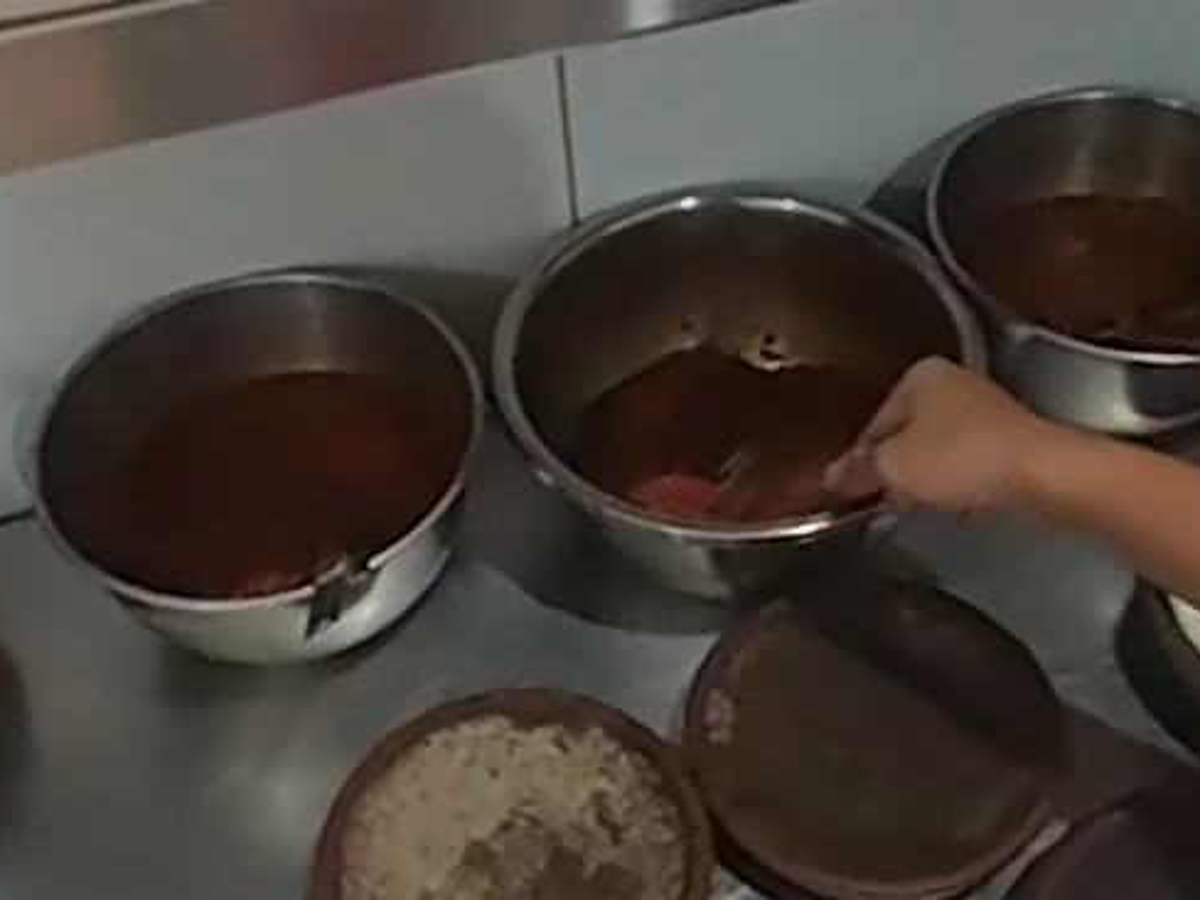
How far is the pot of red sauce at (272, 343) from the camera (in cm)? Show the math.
Opposite edges: (15, 432), (480, 432)
Real size ≈ 22.7 cm
Size in the image = 480 - 15 = 465 px
Focal length ≈ 1650 px
Depth = focal length · real size / size in the image = 1650 · 22.7 / 465 = 80.5 cm
